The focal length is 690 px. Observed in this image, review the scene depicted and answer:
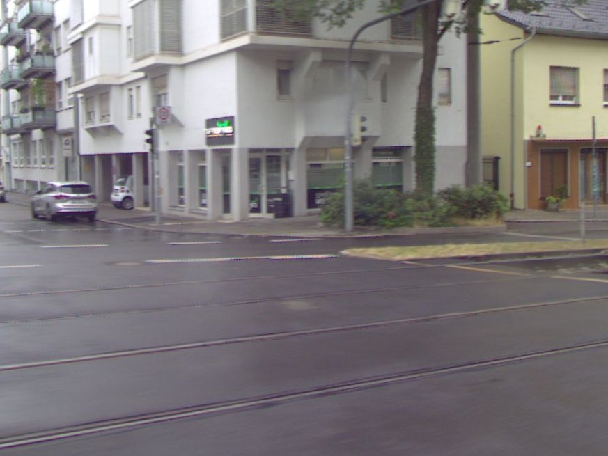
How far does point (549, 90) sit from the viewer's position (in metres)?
31.1

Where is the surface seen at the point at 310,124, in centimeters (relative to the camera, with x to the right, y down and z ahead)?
(18, -332, 2302)

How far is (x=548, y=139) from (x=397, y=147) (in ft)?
25.1

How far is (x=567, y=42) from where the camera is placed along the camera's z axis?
3078cm

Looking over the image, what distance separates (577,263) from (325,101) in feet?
41.9

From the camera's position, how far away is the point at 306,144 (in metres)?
23.8

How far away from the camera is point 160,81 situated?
21701mm

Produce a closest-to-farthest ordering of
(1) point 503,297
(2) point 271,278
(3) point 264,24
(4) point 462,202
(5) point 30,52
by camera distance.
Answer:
(1) point 503,297, (2) point 271,278, (3) point 264,24, (4) point 462,202, (5) point 30,52

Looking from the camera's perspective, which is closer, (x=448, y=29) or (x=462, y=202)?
(x=462, y=202)

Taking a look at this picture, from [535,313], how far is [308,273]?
9.93 ft

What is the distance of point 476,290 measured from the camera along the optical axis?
903cm

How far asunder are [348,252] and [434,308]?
16.5ft

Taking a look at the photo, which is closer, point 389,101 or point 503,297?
point 503,297

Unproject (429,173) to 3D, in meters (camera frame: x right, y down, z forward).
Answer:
(3.74, -1.66, 21.91)

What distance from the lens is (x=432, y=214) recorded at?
823 inches

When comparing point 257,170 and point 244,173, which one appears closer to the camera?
point 244,173

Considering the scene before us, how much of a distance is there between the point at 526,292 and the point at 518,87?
22129 mm

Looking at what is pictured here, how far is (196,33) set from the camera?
23720mm

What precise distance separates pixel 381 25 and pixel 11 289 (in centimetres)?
1855

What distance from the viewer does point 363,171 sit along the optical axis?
25.1 meters

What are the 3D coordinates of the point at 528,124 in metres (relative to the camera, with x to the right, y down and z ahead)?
(9.00, -4.14, 29.75)

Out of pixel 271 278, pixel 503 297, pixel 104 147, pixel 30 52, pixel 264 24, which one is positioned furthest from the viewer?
pixel 30 52

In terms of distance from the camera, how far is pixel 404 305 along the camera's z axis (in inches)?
314
